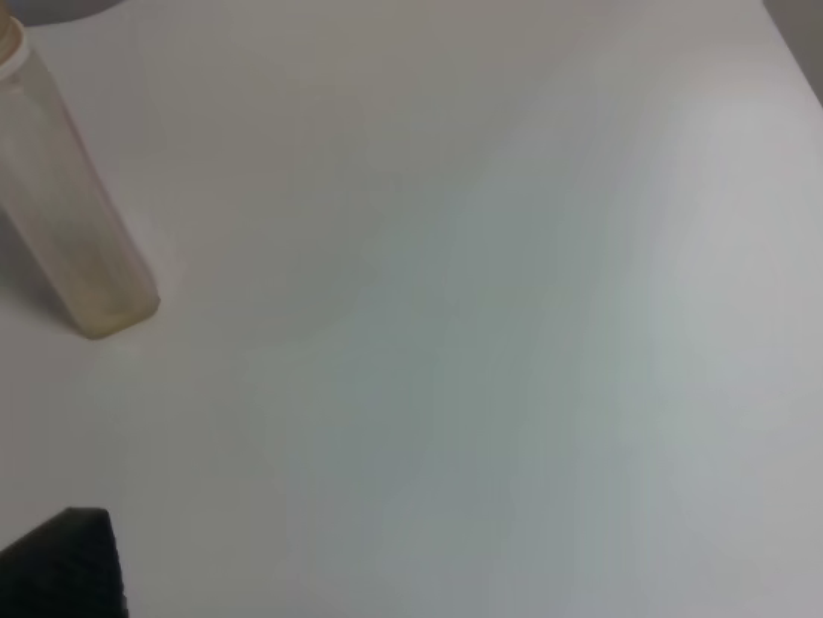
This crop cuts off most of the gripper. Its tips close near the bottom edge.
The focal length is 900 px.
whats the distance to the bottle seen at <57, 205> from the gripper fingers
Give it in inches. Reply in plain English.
Distance from the claw tips to the bottle seen at <57, 205> is estimated at 15.6 in.
